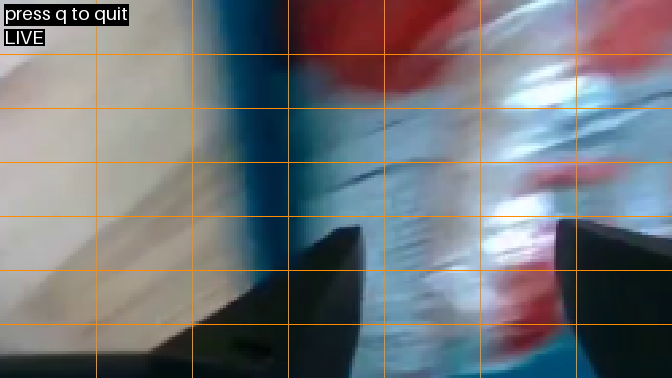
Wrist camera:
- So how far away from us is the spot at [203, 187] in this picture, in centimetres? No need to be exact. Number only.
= 20
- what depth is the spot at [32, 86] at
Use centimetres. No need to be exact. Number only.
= 17
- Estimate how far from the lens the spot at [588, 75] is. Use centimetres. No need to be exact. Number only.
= 17
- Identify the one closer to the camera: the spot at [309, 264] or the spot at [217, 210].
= spot at [309, 264]
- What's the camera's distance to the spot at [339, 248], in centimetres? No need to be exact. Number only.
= 9
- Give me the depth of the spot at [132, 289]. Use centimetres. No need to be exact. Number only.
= 22
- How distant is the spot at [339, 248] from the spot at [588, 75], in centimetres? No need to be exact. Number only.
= 12
